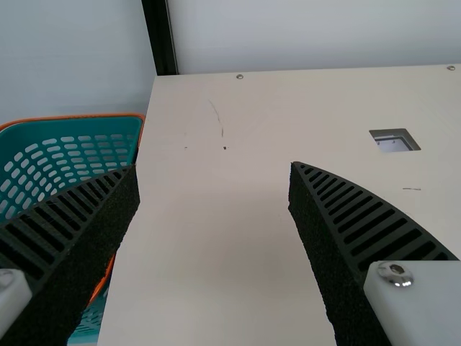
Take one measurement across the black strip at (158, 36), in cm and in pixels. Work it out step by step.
Real span ≈ 4.1 cm
Edge pixels: (150, 39), (172, 34)
Span in pixels = √((172 − 150)² + (39 − 34)²) = 23 px
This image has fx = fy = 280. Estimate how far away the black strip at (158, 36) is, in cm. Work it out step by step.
Distance from the camera = focal length × real span ÷ span in pixels = 280 × 4.1 ÷ 23 = 49.9 cm
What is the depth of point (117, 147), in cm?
58.9
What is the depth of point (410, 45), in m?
0.605
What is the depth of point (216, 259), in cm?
30.8
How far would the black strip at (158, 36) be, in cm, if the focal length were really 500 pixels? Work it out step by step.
Distance from the camera = focal length × real span ÷ span in pixels = 500 × 4.1 ÷ 23 = 89.1 cm
